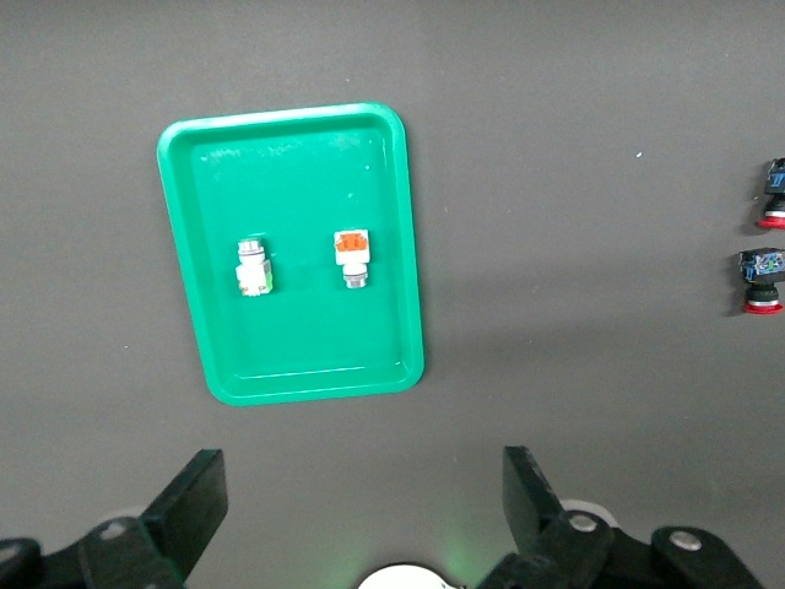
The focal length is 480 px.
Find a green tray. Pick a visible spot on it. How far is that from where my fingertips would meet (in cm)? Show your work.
Where the fingertips would meet: pixel (366, 479), depth ≈ 16.4 cm
Green tray: pixel (290, 178), depth ≈ 53.5 cm
Forward = object depth − fingertip depth = 53.5 − 16.4 = 37.1 cm
Right of the fingertips ≈ -10.9 cm
Down from the fingertips ≈ -19.9 cm
Total distance = √(forward² + right² + down²) = √(37.1² + (-10.9)² + (-19.9)²) = 43.5 cm
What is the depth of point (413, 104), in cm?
51.7
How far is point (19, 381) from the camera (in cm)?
59.6
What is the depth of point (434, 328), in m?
0.589
